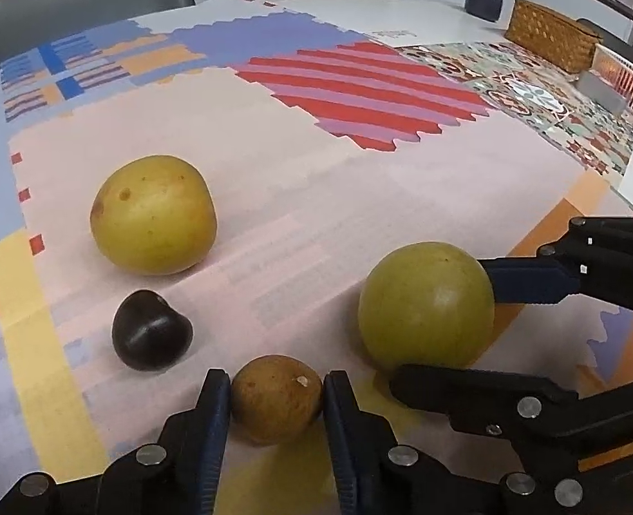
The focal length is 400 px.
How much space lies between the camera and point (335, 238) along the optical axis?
184 millimetres

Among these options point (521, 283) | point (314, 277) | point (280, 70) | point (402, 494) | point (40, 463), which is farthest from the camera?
point (280, 70)

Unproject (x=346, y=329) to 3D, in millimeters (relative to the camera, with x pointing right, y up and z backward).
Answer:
(12, -27, -151)

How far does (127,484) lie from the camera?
0.201 feet

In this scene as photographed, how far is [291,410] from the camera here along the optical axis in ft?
0.340

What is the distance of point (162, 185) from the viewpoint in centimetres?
12.8

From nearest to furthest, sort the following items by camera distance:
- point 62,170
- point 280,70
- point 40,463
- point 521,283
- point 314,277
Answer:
point 40,463 → point 521,283 → point 314,277 → point 62,170 → point 280,70

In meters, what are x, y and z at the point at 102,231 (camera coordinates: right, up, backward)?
(-0.075, 0.010, -0.126)

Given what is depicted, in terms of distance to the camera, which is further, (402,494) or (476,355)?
(476,355)

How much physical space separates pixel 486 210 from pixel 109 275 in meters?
0.202

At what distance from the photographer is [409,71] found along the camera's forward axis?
356 millimetres

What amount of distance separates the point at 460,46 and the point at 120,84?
1.503 feet

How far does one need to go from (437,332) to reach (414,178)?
0.133 m

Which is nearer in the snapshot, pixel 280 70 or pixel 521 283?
pixel 521 283

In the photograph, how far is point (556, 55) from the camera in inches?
22.58

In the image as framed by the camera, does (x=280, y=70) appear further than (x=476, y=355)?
Yes

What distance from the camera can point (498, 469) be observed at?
119 mm

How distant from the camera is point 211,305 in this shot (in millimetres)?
149

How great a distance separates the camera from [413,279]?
0.118m

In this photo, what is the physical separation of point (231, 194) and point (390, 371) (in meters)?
0.118

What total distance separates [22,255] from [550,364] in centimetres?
25.2

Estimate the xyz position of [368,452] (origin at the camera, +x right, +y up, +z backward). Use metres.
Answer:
(0.012, -0.043, -0.080)
